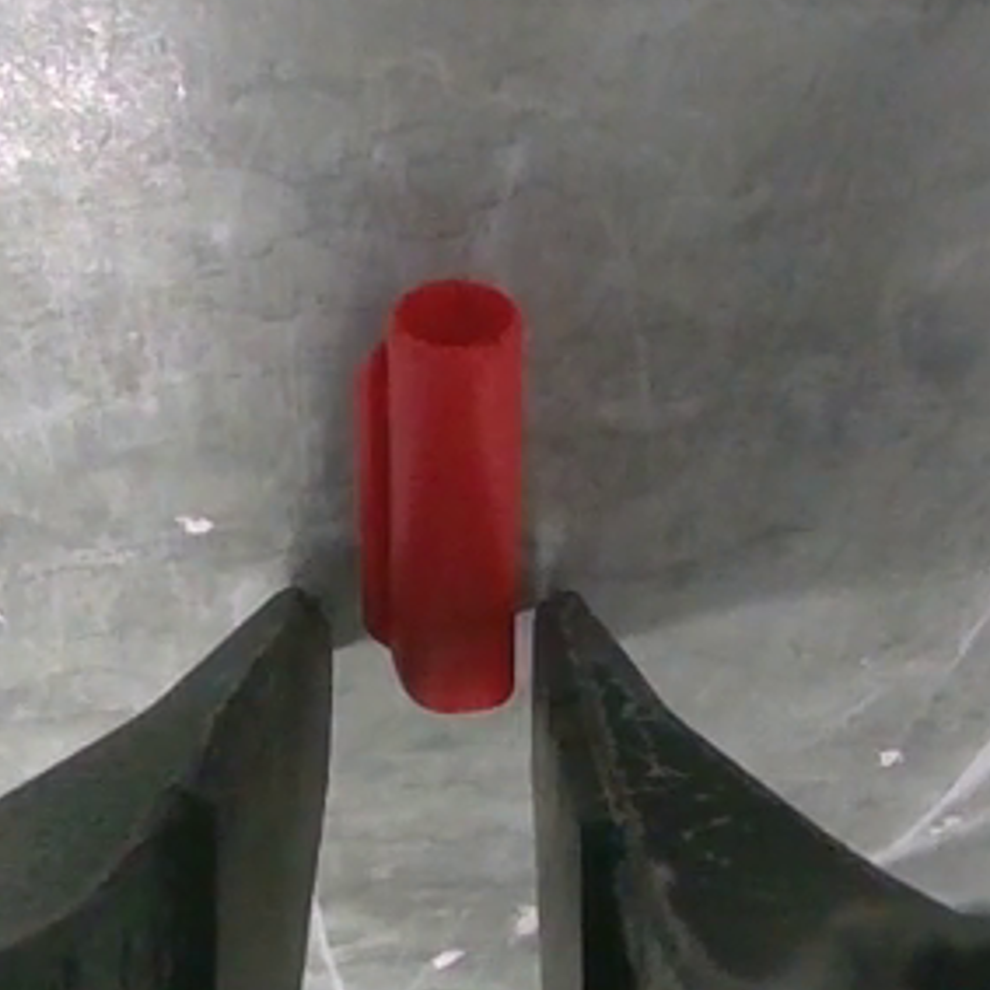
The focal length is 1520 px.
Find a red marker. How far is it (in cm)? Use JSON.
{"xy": [446, 365], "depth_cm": 12.3}
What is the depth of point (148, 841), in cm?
8.4
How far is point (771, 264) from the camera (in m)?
0.125
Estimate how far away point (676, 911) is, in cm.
7.2
